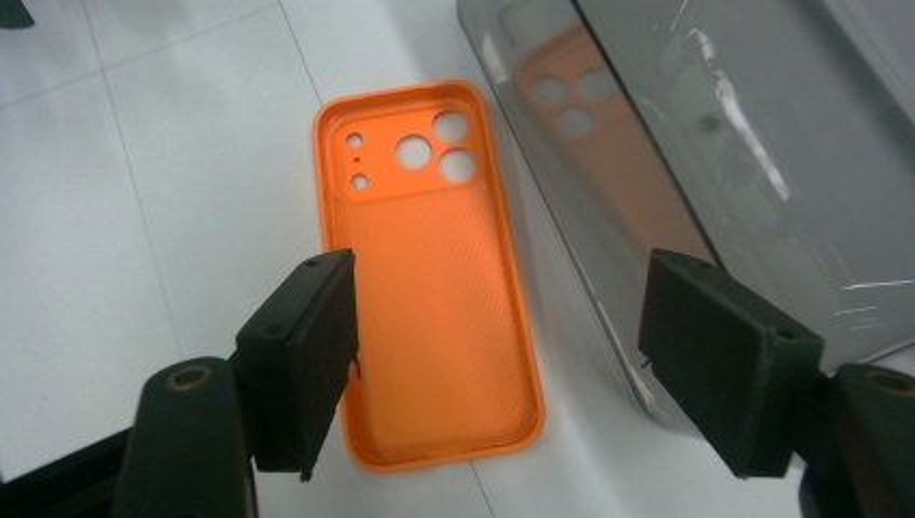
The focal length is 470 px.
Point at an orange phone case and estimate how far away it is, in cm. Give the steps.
Position in the image: (443, 400)
Edge pixels: (389, 90), (450, 461)
Size in the image = √((450 − 389)² + (461 − 90)²) = 376 px
Actual size ≈ 15.5 cm
Depth = focal length × actual size ÷ size in the image = 470 × 15.5 ÷ 376 = 19.4 cm
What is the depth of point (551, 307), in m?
0.190
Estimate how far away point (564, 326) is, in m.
0.188
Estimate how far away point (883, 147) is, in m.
0.202
